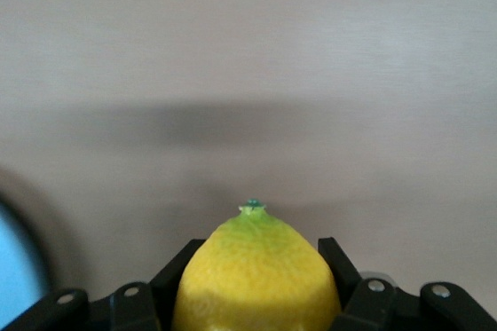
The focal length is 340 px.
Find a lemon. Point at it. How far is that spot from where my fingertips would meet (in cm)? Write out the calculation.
Where the fingertips would meet: pixel (263, 248), depth ~ 16.4 cm
Lemon: pixel (257, 279), depth ~ 10.5 cm
Forward = object depth - fingertip depth = 10.5 - 16.4 = -5.9 cm
Right of the fingertips ~ 0.2 cm
Down from the fingertips ~ -1.2 cm
Total distance = sqrt(forward**2 + right**2 + down**2) = sqrt((-5.9)**2 + 0.2**2 + (-1.2)**2) = 6.0 cm
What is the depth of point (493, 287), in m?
0.23
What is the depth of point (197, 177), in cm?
23.1
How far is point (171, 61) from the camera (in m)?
0.22
